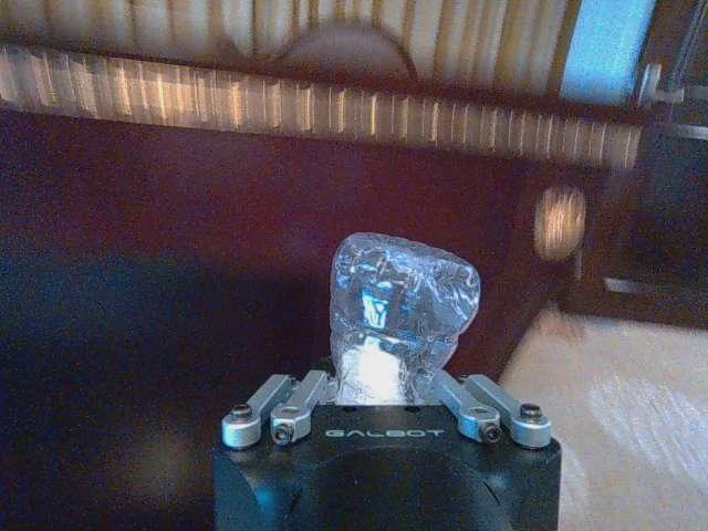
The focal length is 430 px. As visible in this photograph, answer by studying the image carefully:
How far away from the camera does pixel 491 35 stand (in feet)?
5.954

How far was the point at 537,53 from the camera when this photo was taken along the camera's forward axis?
1.847m

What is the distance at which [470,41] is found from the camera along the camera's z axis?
1818mm

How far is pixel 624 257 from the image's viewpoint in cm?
179.9

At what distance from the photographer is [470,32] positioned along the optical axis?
1.809m
